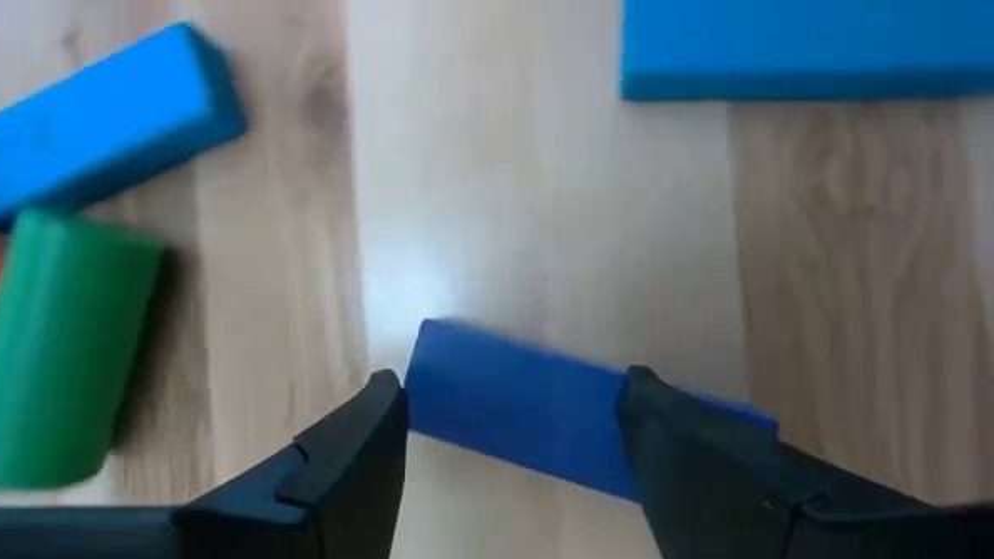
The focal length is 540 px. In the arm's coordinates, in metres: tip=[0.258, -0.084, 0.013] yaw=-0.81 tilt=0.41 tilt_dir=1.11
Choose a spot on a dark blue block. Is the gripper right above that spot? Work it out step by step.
Dark blue block: at (549, 417)
Going straight down, the gripper lands at: (514, 399)
Gap right in the picture ~ 0.007 m
Gap up in the picture ~ -0.004 m
Picture right, in the arm's axes = (cos(yaw), sin(yaw)) = (cos(-0.81), sin(-0.81)) = (0.689, -0.724)
Picture up, in the arm's axes = (-sin(yaw), cos(yaw)) = (0.724, 0.689)
Move = gap right * picture right + gap up * picture up = 0.007 * (0.689, -0.724) + (-0.004) * (0.724, 0.689) = (0.002, -0.008) m
Goal = tip + move = (0.258, -0.084) + (0.002, -0.008) = (0.260, -0.092) m
Distance to move = sqrt(0.002**2 + (-0.008)**2) = 0.008 m
Lined up (within 0.02 m)? 0.008 < 0.02, so yes
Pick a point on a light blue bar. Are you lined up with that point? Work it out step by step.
Light blue bar: at (91, 128)
Going straight down, the gripper lands at: (514, 399)
Gap right in the picture ~ -0.095 m
Gap up in the picture ~ 0.060 m
Picture right, in the arm's axes = (cos(yaw), sin(yaw)) = (cos(-0.81), sin(-0.81)) = (0.689, -0.724)
Picture up, in the arm's axes = (-sin(yaw), cos(yaw)) = (0.724, 0.689)
Move = gap right * picture right + gap up * picture up = -0.095 * (0.689, -0.724) + 0.060 * (0.724, 0.689) = (-0.022, 0.110) m
Goal = tip + move = (0.258, -0.084) + (-0.022, 0.110) = (0.236, 0.026) m
Distance to move = sqrt((-0.022)**2 + 0.110**2) = 0.112 m
Lined up (within 0.02 m)? 0.112 >= 0.02, so no
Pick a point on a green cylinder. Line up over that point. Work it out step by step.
Green cylinder: at (49, 369)
Going straight down, the gripper lands at: (514, 399)
Gap right in the picture ~ -0.101 m
Gap up in the picture ~ 0.005 m
Picture right, in the arm's axes = (cos(yaw), sin(yaw)) = (cos(-0.81), sin(-0.81)) = (0.689, -0.724)
Picture up, in the arm's axes = (-sin(yaw), cos(yaw)) = (0.724, 0.689)
Move = gap right * picture right + gap up * picture up = -0.101 * (0.689, -0.724) + 0.005 * (0.724, 0.689) = (-0.066, 0.077) m
Goal = tip + move = (0.258, -0.084) + (-0.066, 0.077) = (0.192, -0.007) m
Distance to move = sqrt((-0.066)**2 + 0.077**2) = 0.101 m
Lined up before moving (within 0.02 m)? 0.101 >= 0.02, so no
